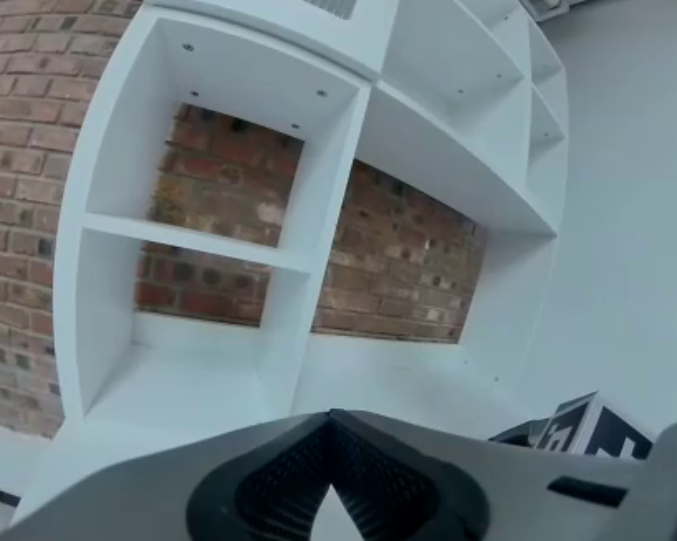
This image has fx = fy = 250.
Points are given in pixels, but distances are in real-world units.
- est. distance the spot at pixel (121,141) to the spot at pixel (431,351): 34.9 inches
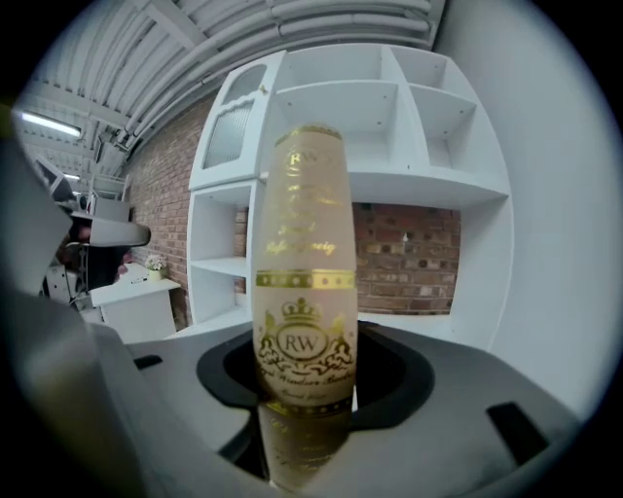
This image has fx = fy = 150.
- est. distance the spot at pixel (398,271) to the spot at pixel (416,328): 9.6 inches
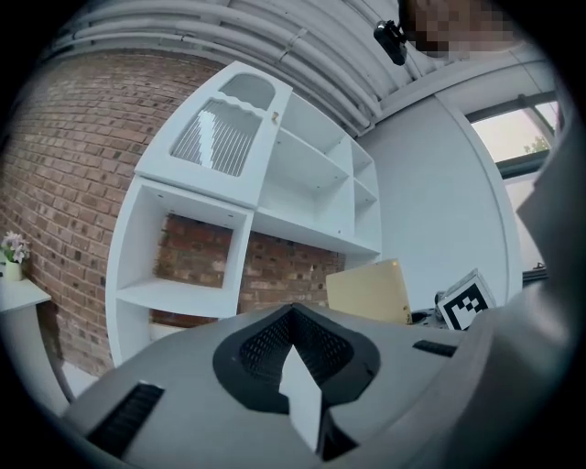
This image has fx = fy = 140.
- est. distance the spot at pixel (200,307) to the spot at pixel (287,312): 10.9 inches
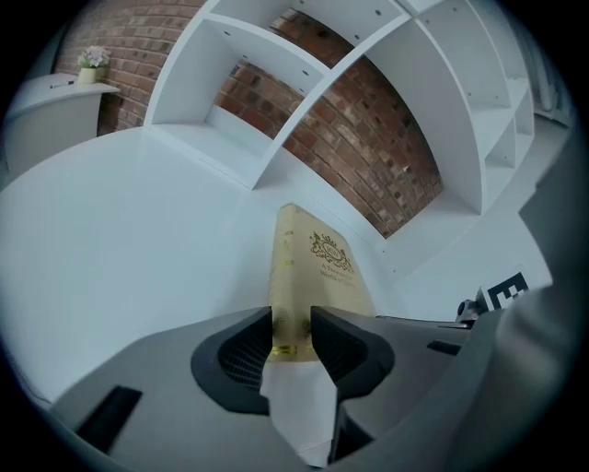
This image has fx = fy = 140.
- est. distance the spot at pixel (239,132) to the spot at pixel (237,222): 14.5 inches
